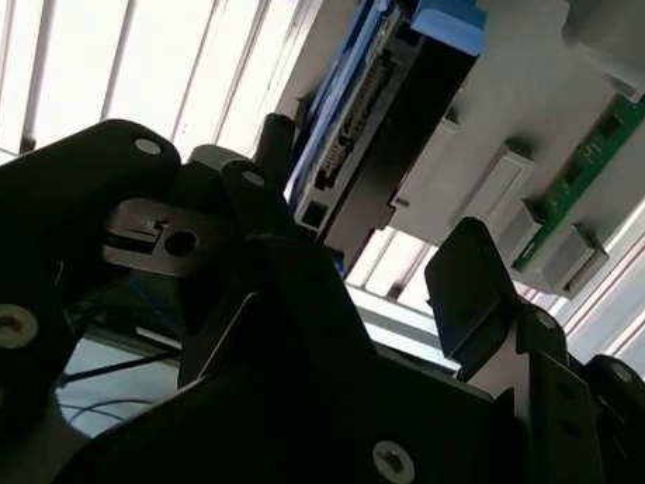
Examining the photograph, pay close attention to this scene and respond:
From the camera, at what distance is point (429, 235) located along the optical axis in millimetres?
328

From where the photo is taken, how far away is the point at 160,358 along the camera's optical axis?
4.156ft

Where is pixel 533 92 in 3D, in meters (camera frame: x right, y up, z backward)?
(0.107, 0.076, -0.279)

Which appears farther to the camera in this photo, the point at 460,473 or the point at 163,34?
the point at 163,34

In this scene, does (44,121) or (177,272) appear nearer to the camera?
(177,272)

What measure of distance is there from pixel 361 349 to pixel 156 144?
58 mm

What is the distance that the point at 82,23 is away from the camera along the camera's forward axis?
283 millimetres

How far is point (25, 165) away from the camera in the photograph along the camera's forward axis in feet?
0.29

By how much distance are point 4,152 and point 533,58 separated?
0.30 metres

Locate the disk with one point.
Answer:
(388, 110)

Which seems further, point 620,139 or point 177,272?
point 620,139

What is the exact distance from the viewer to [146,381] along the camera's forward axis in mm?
1381

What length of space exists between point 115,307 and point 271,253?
1350mm

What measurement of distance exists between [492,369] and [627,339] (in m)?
0.31

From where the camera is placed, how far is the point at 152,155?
0.10m

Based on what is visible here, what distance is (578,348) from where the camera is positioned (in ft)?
1.24

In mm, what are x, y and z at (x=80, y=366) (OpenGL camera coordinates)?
(-556, -286, -1286)

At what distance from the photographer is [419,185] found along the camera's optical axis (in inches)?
11.96
